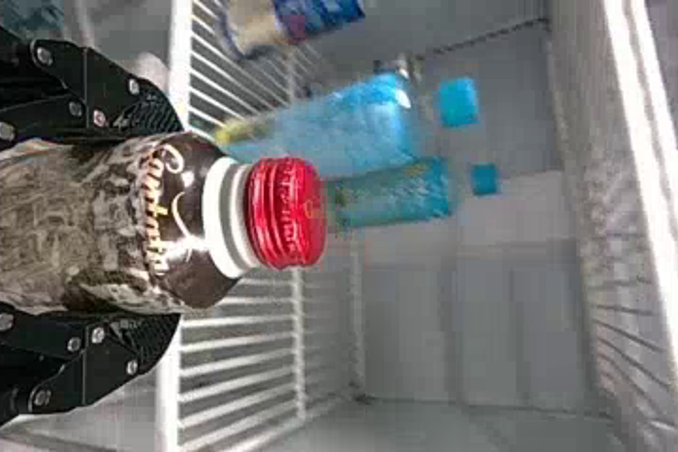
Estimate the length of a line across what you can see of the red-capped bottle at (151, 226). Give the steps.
Physical size ≈ 5.4 cm
Endpoints: (151, 138), (151, 311)
Apparent size = 311 − 138 = 173 px
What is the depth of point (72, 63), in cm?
11.4
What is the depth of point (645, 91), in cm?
17.7
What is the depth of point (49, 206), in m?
0.13
